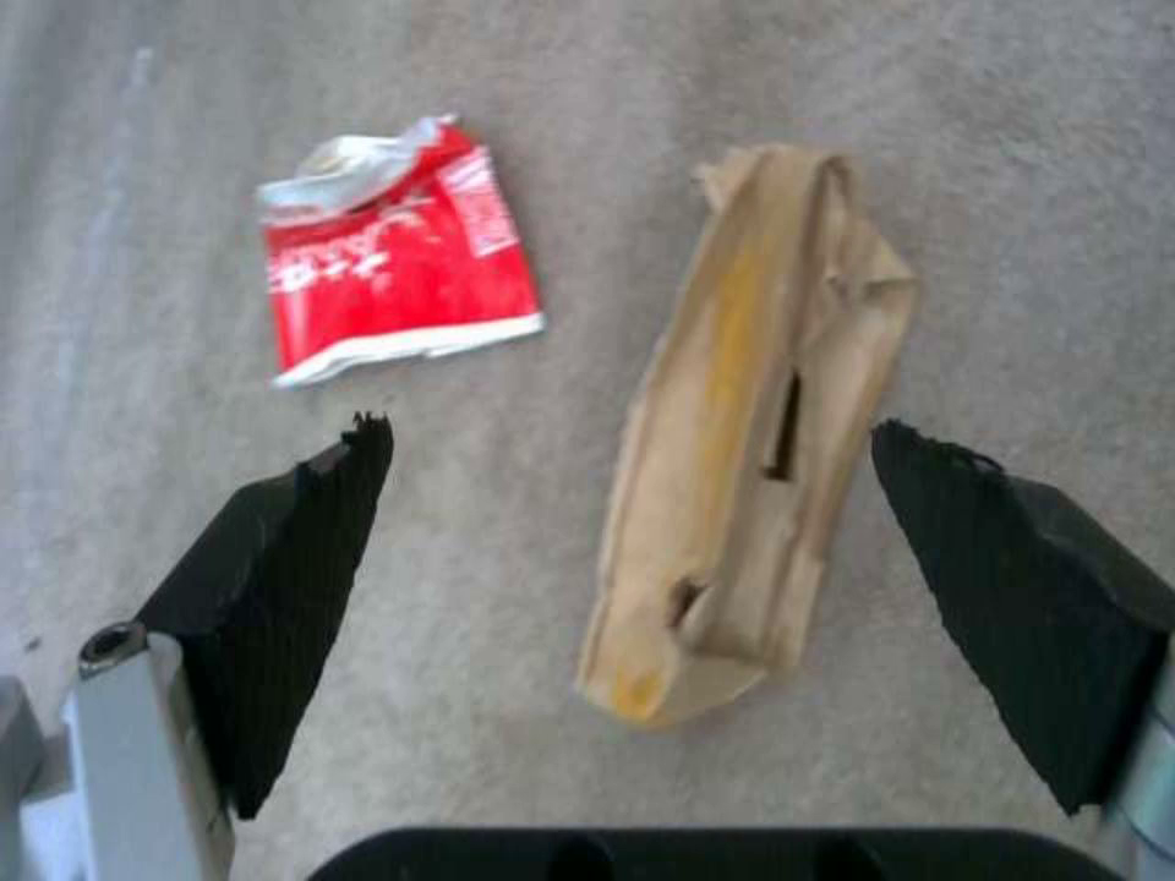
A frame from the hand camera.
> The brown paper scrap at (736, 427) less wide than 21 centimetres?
Yes.
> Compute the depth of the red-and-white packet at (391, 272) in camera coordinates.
Approximately 32.0 centimetres.
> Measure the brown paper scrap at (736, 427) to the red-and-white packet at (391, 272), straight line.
Approximately 20.3 centimetres.
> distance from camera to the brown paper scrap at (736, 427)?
Approximately 21.2 centimetres.
